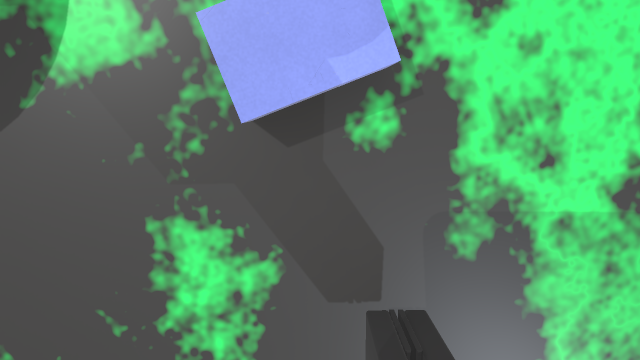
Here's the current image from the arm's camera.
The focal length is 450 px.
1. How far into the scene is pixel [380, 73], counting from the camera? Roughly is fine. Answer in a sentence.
The depth is 116 mm.
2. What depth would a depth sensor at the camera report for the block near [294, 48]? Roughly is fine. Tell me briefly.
97 mm from the camera.
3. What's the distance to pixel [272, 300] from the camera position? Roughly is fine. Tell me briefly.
Maybe 125 mm.
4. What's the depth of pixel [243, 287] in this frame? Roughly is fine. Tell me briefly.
About 124 mm from the camera.
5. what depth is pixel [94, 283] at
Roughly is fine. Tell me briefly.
123 mm, roughly.
